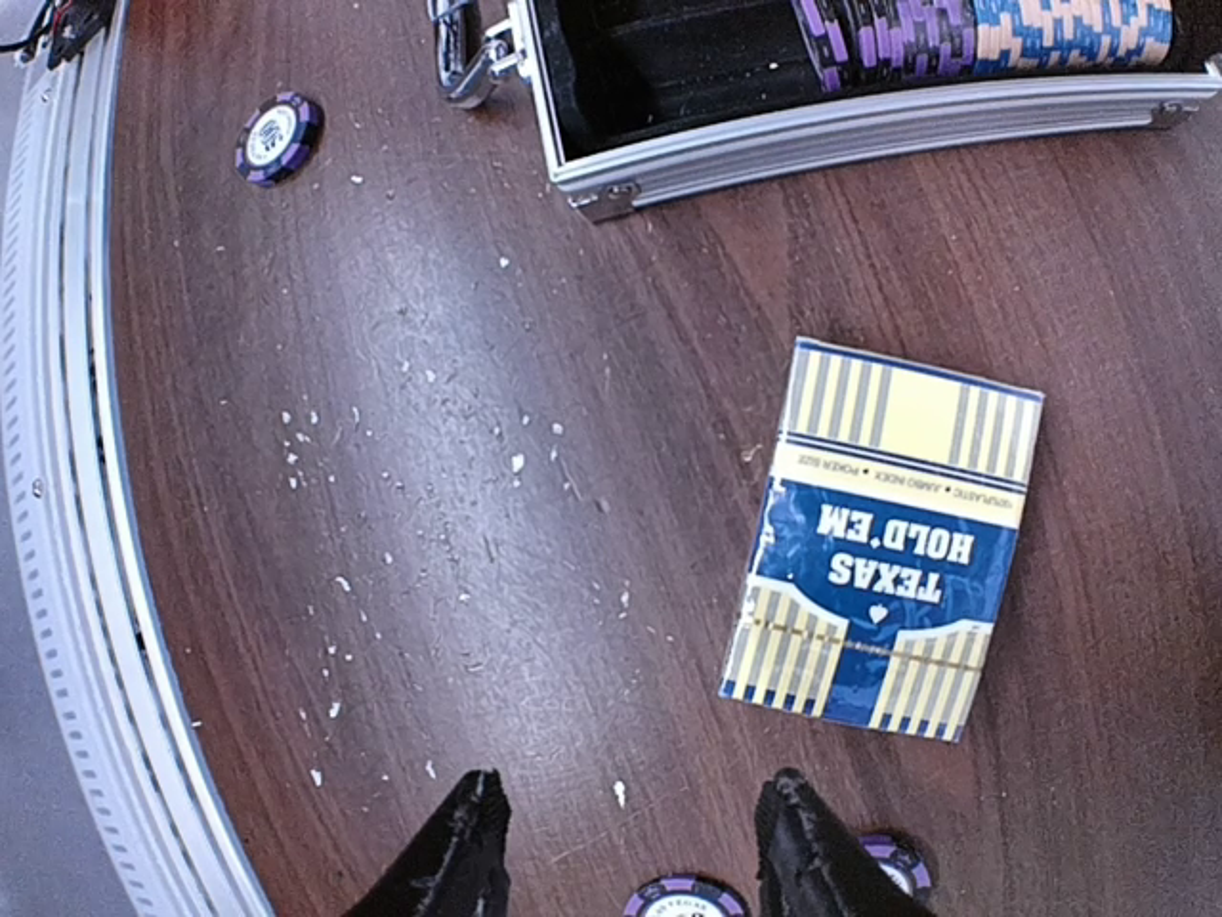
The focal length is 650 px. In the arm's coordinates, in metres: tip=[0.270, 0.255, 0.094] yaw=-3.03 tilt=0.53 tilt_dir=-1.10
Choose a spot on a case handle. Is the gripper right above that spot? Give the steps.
Case handle: at (472, 71)
Spot straight below the gripper: (690, 671)
Gap right in the image ≈ -0.059 m
Gap up in the image ≈ 0.181 m
Image right, in the arm's axes = (cos(yaw), sin(yaw)) = (cos(-3.03), sin(-3.03)) = (-0.994, -0.111)
Image up, in the arm's axes = (-sin(yaw), cos(yaw)) = (0.111, -0.994)
Move = gap right × image right + gap up × image up = -0.059 × (-0.994, -0.111) + 0.181 × (0.111, -0.994) = (0.079, -0.173) m
Target = tip + move = (0.270, 0.255) + (0.079, -0.173) = (0.349, 0.082) m
Distance to move = √(0.079² + (-0.173)²) = 0.190 m
Lined up (within 0.02 m)? 0.190 ≥ 0.02, so no
